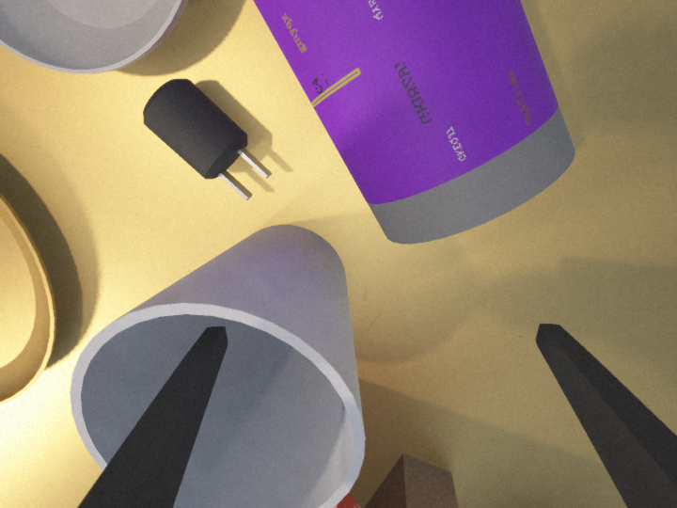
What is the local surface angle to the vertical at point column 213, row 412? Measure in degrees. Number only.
8
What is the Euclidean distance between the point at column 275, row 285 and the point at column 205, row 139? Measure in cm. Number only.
6.9
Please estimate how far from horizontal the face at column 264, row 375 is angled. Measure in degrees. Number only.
83
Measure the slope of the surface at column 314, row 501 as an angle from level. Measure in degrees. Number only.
82
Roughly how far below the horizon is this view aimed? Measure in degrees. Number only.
67
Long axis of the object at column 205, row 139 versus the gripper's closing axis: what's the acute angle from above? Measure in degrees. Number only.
45
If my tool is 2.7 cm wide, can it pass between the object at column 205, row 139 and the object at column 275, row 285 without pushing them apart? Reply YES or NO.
NO
